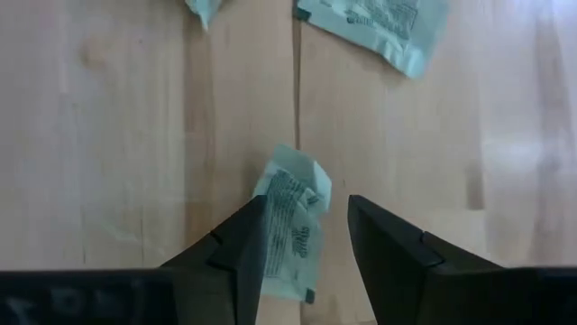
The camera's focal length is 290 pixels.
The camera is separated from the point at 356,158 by 12 centimeters.
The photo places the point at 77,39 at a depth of 11 centimeters.
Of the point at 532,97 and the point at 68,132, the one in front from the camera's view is the point at 68,132.
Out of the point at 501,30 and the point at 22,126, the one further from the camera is the point at 501,30.
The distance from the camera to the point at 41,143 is 10 centimeters.
